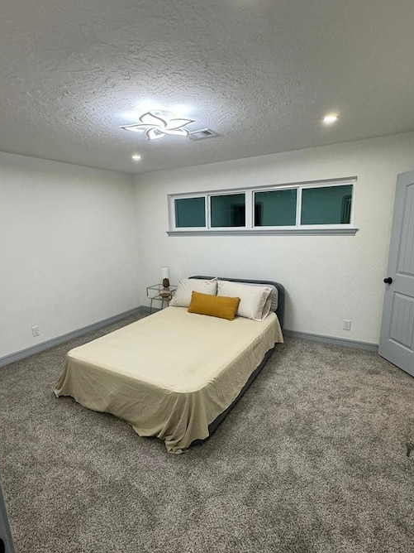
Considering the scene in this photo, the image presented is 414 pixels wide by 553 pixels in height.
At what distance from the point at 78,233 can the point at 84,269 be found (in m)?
0.53

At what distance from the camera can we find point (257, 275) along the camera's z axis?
4.01 meters

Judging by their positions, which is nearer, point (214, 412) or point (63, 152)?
point (214, 412)

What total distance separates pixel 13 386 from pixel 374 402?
3429mm

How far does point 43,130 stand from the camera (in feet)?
8.48

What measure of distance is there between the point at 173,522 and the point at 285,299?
289cm

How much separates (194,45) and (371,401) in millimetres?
2901

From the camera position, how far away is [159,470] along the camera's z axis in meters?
1.80

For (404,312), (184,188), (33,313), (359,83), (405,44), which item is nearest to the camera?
(405,44)

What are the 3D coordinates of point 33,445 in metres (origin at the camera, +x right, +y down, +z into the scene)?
(-1.27, 1.24, 2.02)

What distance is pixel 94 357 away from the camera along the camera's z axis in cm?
241

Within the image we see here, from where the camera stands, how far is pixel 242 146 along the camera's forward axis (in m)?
3.29

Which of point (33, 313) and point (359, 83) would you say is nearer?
point (359, 83)

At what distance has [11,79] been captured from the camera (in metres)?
1.71

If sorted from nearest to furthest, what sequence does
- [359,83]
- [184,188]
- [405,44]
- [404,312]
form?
[405,44], [359,83], [404,312], [184,188]

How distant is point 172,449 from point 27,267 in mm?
2782

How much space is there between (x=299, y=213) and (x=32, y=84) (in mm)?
2989

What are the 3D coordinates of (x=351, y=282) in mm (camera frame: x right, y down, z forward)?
(1740, 85, 3446)

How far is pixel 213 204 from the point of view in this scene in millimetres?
4320

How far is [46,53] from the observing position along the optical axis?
1490 mm

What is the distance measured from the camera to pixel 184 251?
456 cm

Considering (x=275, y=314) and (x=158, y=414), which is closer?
(x=158, y=414)

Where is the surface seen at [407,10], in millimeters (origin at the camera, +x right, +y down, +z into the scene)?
(852, -1125, 1260)
